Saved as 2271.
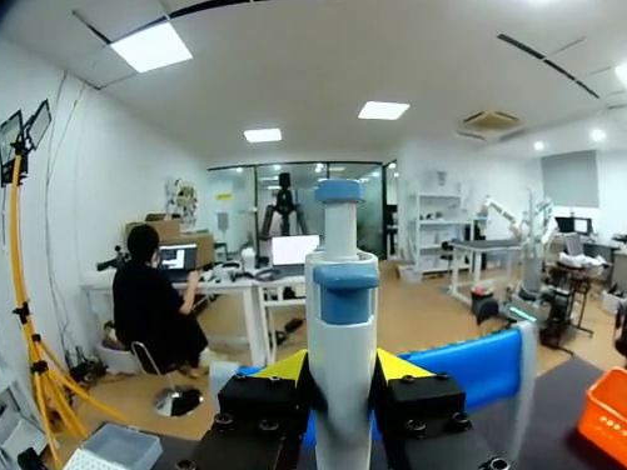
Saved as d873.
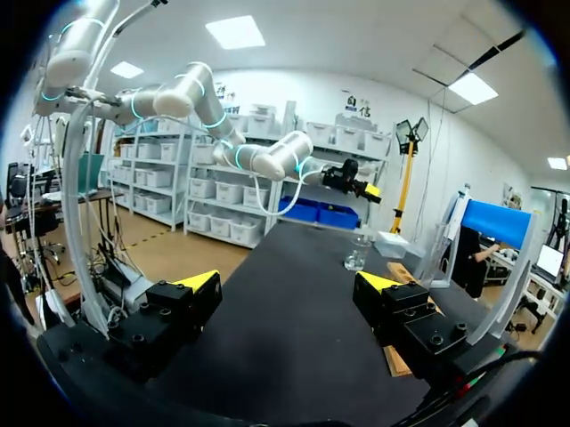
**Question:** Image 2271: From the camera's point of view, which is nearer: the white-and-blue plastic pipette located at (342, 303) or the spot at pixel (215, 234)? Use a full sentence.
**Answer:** Between the white-and-blue plastic pipette located at (342, 303) and the spot at pixel (215, 234), the lens is nearest to the white-and-blue plastic pipette located at (342, 303).

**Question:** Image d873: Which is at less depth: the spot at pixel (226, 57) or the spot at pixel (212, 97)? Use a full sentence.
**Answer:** Comparing the spot at pixel (226, 57) with the spot at pixel (212, 97), the nearer to the camera is the spot at pixel (212, 97).

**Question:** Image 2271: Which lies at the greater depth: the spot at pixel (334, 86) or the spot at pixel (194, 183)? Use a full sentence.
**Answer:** Of the spot at pixel (334, 86) and the spot at pixel (194, 183), the more remote from the camera is the spot at pixel (194, 183).

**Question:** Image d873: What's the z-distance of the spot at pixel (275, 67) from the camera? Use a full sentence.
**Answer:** The image puts the spot at pixel (275, 67) at a depth of 7.5 feet.

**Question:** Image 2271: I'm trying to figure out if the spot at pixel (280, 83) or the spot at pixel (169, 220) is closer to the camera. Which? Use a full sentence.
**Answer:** Of the spot at pixel (280, 83) and the spot at pixel (169, 220), nearest the camera position is the spot at pixel (280, 83).

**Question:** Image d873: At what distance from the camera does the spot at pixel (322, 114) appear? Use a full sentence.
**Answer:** Looking through the camera, the spot at pixel (322, 114) is about 7.6 feet away.

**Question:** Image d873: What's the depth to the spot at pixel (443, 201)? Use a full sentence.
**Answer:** Seen from the camera, the spot at pixel (443, 201) lies at a depth of 7.2 feet.

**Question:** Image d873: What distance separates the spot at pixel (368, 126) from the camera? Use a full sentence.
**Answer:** The distance from the camera to the spot at pixel (368, 126) is 7.3 feet.

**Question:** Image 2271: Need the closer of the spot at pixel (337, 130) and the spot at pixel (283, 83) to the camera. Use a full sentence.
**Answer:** Looking at the spot at pixel (337, 130) and the spot at pixel (283, 83), what sits nearer the lens is the spot at pixel (283, 83).

